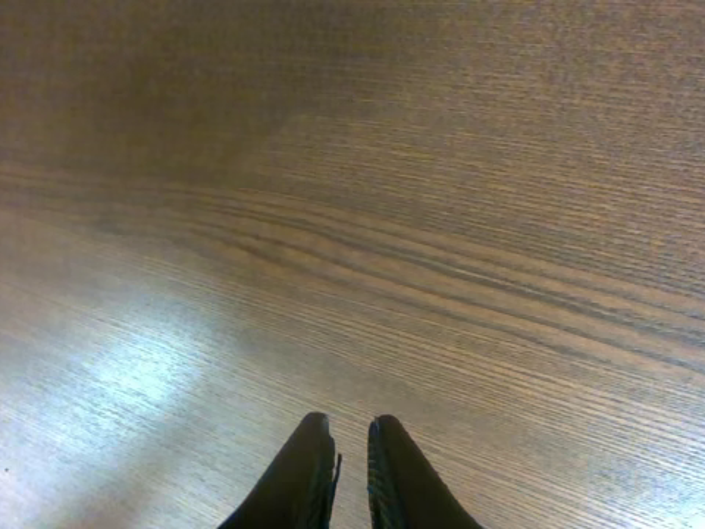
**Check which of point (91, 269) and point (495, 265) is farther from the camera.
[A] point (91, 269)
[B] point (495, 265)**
A

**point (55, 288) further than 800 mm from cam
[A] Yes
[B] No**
B

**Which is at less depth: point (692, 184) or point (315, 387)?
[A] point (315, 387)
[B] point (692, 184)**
B

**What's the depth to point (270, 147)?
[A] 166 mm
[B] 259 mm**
B

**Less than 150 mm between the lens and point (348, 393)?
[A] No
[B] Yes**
A

